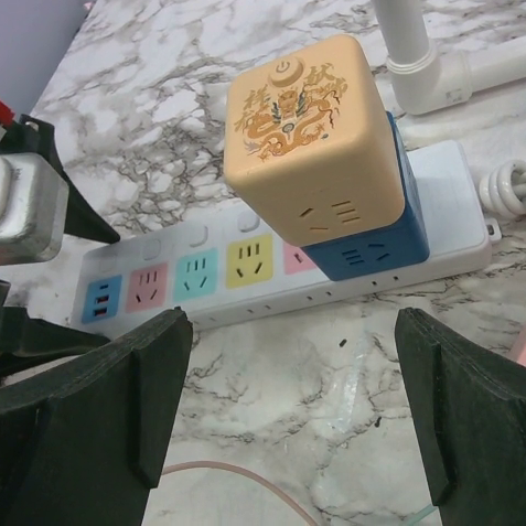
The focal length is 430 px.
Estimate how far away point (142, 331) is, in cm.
12.1
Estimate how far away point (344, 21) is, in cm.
39.6
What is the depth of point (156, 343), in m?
0.117
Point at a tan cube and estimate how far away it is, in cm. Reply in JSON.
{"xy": [311, 161], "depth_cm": 14.5}
